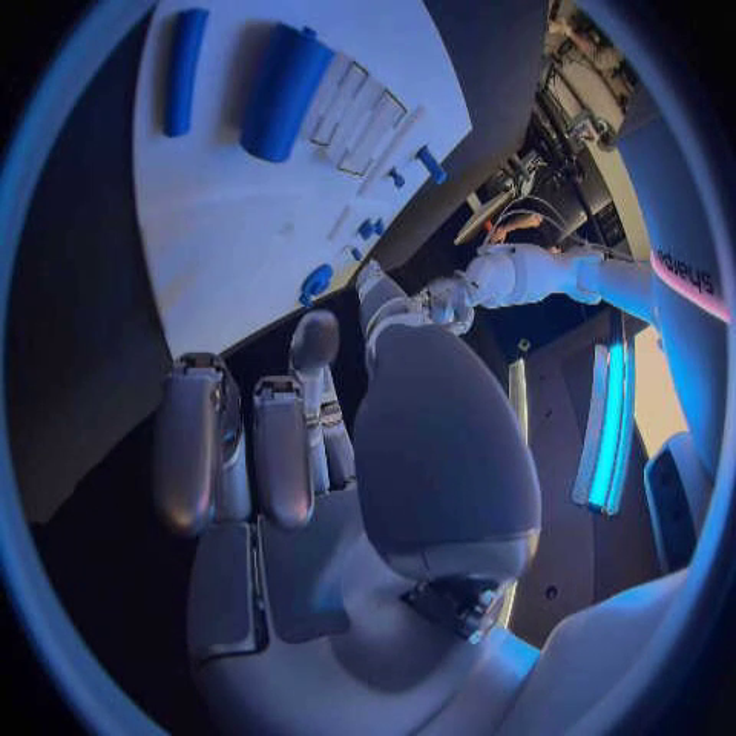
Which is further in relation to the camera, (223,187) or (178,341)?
(178,341)

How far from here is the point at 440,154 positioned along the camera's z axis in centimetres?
24.1

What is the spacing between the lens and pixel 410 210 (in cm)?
37.7

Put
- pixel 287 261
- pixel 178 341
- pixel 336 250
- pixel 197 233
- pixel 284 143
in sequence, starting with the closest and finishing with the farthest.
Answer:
pixel 284 143, pixel 197 233, pixel 178 341, pixel 287 261, pixel 336 250

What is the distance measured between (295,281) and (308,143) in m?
0.189

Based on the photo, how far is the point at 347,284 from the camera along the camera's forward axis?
1.708 ft

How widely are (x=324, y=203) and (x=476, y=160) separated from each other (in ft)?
1.306

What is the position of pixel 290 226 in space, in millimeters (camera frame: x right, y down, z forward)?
(-75, -118, 191)

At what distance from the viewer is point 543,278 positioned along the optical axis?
345 millimetres

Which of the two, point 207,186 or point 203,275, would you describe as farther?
point 203,275

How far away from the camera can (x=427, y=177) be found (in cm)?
28.4

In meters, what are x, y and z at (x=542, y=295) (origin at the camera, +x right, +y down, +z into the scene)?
(0.410, -0.132, 0.358)

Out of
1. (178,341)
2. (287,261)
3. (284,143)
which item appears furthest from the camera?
(287,261)

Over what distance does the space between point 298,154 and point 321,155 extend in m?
0.024

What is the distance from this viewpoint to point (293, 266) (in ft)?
0.851

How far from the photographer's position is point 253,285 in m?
0.225

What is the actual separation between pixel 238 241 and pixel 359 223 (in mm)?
185

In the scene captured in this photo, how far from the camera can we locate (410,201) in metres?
0.337

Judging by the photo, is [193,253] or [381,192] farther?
[381,192]

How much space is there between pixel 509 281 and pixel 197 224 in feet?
1.658

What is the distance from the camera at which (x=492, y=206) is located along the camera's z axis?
3.660 ft

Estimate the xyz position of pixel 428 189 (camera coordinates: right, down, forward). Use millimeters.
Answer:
(128, -278, 336)

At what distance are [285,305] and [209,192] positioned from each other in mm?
253
